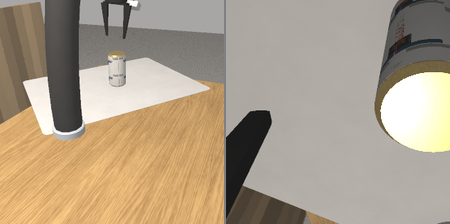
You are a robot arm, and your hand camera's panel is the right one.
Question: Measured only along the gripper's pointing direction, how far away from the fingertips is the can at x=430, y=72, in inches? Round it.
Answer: 2in

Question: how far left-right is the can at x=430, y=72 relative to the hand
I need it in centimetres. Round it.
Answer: Right by 3cm

